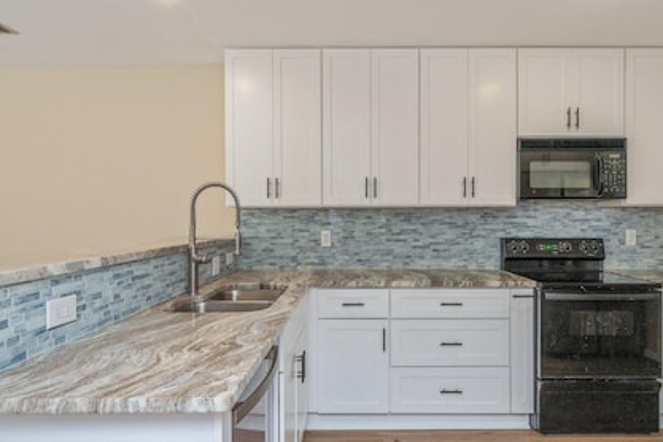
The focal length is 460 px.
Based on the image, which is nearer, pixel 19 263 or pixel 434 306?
pixel 19 263

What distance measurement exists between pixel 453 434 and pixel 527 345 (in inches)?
26.3

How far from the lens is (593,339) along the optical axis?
2.46 m

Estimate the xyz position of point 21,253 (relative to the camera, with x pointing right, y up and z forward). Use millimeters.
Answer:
(-2215, -236, 3694)

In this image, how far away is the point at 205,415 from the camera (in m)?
1.08

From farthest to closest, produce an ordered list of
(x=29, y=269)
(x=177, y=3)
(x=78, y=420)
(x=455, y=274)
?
(x=455, y=274) → (x=177, y=3) → (x=29, y=269) → (x=78, y=420)

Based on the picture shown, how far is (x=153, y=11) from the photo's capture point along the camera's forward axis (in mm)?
2596

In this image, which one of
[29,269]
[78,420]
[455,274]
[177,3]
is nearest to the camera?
[78,420]

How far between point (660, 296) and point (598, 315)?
0.37 metres

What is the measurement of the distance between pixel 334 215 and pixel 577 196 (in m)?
1.64

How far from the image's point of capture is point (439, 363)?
2638 millimetres

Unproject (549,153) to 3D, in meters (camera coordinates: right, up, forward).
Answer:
(1.41, 0.44, 2.79)

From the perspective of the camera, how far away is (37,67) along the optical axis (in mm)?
3632

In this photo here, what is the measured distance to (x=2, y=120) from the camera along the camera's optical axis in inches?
145

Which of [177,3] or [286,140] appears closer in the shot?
[177,3]

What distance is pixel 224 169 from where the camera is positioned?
3.30m

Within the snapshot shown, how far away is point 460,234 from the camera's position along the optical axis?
10.5 feet

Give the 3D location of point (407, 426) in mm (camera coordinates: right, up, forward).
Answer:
(464, -1217, 2679)

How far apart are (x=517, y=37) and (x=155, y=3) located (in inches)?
80.1

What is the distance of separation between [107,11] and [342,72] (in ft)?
4.28

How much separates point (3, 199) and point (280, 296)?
8.27 ft

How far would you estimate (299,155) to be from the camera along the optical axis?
3.02m
